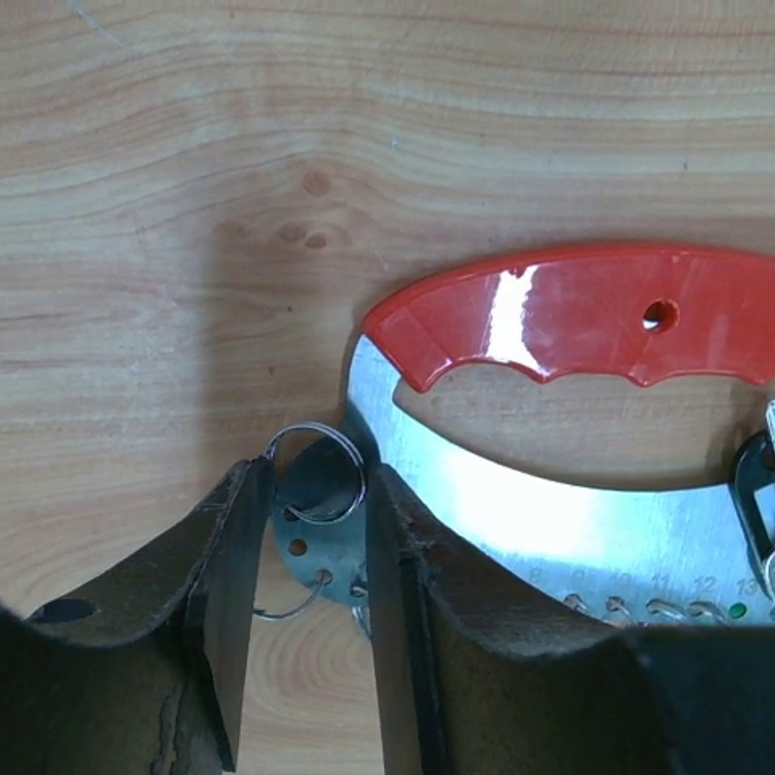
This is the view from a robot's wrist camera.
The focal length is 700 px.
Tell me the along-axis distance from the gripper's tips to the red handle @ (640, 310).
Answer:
22 millimetres
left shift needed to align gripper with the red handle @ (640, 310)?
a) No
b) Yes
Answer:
a)
